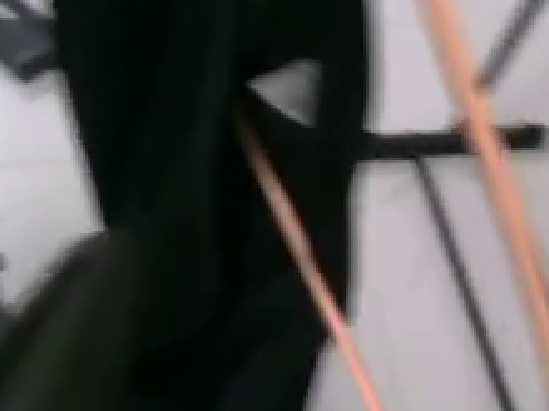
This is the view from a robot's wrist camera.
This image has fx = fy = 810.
the spot at pixel (26,129) ↔ the spot at pixel (23,46) distance (cm): 14
range to the spot at pixel (404,78) (cm): 152
distance from camera to the spot at pixel (404,389) (cm): 120
the spot at pixel (26,129) distance from lens (cm): 132
camera range to the spot at pixel (23,46) (cm): 134
